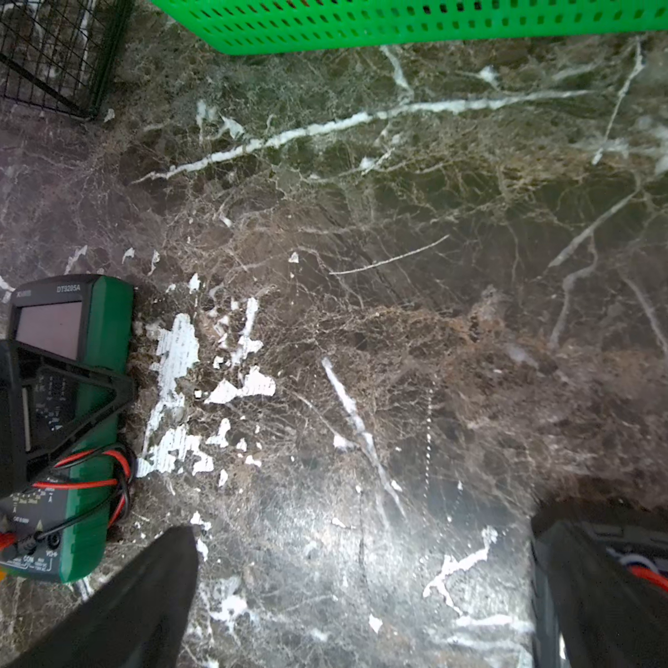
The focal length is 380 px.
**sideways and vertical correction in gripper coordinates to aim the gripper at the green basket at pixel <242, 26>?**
left: 6.9 centimetres and up: 13.6 centimetres

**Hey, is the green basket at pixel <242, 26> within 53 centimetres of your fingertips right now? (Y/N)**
Y

